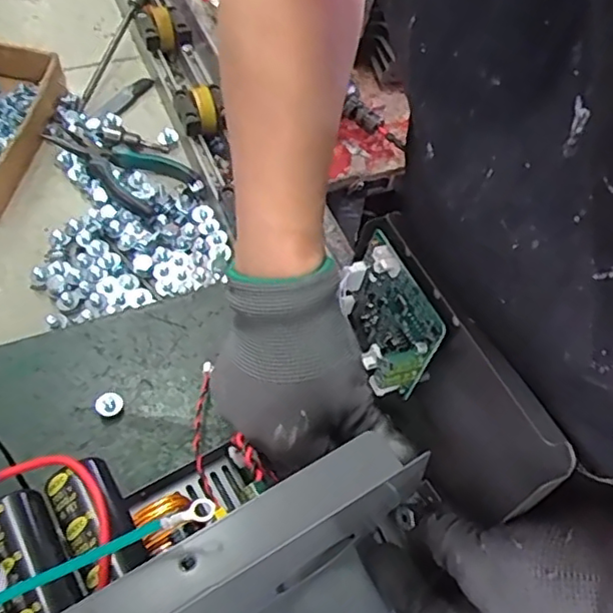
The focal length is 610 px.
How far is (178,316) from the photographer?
43.7 centimetres

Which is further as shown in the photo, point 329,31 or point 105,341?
point 105,341

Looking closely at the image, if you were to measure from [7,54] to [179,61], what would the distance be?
0.178 m

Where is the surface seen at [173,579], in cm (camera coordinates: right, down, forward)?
(-4.4, 9.1, 20.3)

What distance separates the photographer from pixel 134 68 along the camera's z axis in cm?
70.0

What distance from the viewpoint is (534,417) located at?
244 mm

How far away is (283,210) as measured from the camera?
302 millimetres

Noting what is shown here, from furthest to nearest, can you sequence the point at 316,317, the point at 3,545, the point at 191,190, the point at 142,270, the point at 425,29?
the point at 191,190 > the point at 142,270 > the point at 316,317 > the point at 3,545 > the point at 425,29

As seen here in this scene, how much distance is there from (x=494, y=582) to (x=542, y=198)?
0.175 metres

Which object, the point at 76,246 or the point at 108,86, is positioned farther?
the point at 108,86

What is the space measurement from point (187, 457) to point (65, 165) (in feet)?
1.202

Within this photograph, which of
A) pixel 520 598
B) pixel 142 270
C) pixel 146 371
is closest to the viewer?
pixel 520 598

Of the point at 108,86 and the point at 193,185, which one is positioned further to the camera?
the point at 108,86

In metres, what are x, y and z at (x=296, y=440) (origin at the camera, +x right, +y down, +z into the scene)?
(-0.005, 0.066, 0.302)

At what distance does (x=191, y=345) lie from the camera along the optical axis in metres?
0.425

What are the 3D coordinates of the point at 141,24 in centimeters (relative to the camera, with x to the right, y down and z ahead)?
(-18.0, -30.8, 66.9)

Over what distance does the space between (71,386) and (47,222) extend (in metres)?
0.243

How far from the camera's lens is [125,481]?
370mm

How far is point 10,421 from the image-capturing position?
0.376 meters

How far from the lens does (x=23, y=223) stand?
571 mm

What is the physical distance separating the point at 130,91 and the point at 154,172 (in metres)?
0.127

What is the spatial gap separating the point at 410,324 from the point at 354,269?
1.82 inches

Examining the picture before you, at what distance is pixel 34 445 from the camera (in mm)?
370
